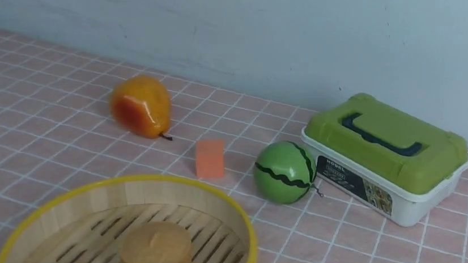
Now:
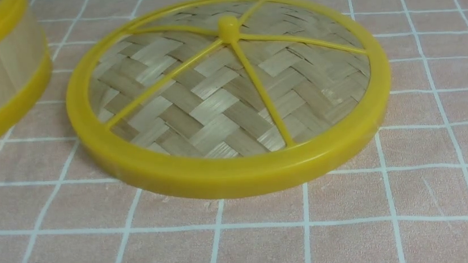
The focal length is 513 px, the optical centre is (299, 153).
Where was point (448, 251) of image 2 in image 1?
out of view
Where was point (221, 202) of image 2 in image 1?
out of view
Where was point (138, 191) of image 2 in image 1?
out of view
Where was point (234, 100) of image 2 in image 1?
out of view
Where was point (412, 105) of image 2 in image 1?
out of view
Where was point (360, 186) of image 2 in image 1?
out of view
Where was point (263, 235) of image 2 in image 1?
out of view
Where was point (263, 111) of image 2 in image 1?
out of view
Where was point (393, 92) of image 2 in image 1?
out of view
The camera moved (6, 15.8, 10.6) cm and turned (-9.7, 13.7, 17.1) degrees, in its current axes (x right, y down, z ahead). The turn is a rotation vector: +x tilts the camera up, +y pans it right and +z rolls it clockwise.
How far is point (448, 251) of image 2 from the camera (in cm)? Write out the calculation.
Same point in image 1: out of view, so can't triangulate
Estimated depth ≈ 27.2 cm
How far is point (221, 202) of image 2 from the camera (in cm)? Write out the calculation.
Same point in image 1: out of view, so can't triangulate
Estimated depth ≈ 30.2 cm
